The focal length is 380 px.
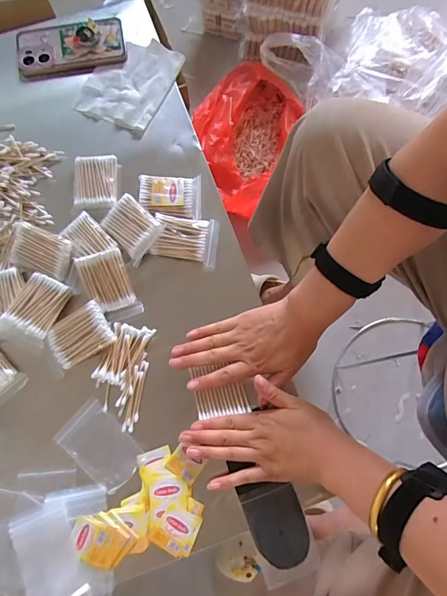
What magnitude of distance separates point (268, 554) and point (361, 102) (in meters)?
0.53

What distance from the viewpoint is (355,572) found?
0.43m

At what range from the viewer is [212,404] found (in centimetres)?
46.7

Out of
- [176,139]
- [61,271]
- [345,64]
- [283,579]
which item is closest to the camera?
[283,579]

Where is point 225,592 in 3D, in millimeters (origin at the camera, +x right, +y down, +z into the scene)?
(5, 713, 926)

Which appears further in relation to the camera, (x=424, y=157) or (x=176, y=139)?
(x=176, y=139)

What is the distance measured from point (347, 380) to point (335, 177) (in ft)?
1.93

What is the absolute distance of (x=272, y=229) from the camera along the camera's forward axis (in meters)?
0.74

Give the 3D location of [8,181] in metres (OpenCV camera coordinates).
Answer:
(-0.291, -0.157, 0.517)

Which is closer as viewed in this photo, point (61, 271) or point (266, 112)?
point (61, 271)

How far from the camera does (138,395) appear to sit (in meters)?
0.47

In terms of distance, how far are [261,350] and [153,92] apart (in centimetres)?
41.2

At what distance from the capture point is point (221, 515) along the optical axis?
43.9cm

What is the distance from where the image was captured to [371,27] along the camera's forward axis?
90.7 centimetres

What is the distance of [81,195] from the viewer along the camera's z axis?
20.35 inches

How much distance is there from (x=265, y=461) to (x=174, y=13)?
4.099 ft

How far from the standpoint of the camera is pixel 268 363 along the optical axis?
0.45 meters

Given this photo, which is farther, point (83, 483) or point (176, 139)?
point (176, 139)

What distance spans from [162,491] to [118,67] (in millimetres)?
591

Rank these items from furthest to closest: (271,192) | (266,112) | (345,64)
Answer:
(266,112) → (345,64) → (271,192)

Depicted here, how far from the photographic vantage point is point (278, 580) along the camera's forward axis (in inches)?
16.75

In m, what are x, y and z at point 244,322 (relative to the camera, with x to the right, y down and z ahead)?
(0.025, 0.030, 0.471)

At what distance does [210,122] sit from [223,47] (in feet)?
1.04
